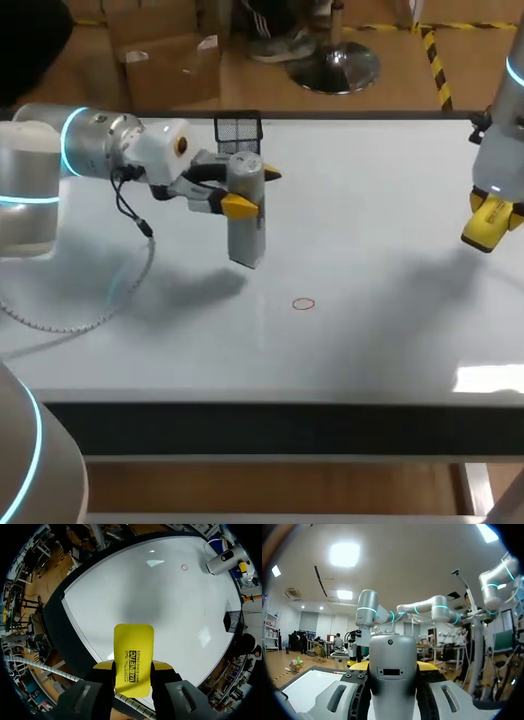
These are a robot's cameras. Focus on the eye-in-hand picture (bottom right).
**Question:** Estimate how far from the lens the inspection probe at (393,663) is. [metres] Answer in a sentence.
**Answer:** The inspection probe at (393,663) has a depth from the camera of 0.07 metres.

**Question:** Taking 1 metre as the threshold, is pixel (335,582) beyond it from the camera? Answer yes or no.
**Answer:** Yes.

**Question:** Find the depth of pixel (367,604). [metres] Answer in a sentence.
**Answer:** By my estimate, pixel (367,604) is 0.39 metres from the camera.

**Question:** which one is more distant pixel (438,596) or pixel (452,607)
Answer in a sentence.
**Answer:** Looking at pixel (438,596) and pixel (452,607), the one further back is pixel (452,607).

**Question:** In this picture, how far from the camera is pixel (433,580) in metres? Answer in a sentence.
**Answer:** Pixel (433,580) appears at a camera distance of 2.05 metres.

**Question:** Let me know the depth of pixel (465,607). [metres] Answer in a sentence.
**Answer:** The depth at pixel (465,607) is 3.28 metres.

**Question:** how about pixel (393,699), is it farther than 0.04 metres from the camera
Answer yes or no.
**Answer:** Yes.

